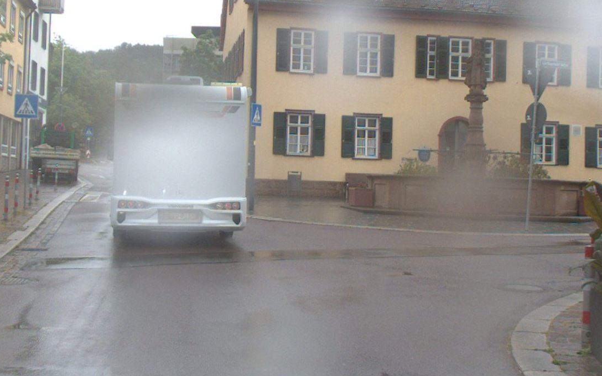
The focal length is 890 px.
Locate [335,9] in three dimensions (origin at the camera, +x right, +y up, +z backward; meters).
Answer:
(1.33, 6.54, -34.14)

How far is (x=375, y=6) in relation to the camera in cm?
3433

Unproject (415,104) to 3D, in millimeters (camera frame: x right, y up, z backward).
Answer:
(4493, 3111, -35051)

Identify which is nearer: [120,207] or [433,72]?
[120,207]

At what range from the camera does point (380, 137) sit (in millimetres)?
34905

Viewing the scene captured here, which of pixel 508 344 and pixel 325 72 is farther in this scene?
pixel 325 72

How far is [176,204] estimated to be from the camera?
14.3m

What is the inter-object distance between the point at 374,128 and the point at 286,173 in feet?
12.8

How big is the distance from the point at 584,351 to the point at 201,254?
7.90 metres

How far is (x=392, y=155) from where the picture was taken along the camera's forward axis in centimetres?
3484

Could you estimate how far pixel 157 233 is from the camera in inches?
569

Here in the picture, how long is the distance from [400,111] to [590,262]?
1121 inches

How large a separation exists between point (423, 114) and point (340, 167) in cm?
389

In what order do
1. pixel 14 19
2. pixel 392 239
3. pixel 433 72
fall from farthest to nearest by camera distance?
pixel 14 19
pixel 433 72
pixel 392 239

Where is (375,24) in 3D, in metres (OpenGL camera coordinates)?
(2.93, 6.09, -34.81)

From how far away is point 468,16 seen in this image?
35010 millimetres

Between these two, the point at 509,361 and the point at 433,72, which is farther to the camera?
the point at 433,72

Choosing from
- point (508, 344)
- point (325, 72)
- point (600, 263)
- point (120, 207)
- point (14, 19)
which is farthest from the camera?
point (14, 19)

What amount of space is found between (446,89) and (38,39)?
33.9 metres

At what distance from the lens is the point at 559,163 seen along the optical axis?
36.0 metres

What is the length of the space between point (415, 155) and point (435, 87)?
2708 mm

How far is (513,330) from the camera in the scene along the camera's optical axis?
8292 mm

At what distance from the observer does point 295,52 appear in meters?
39.4
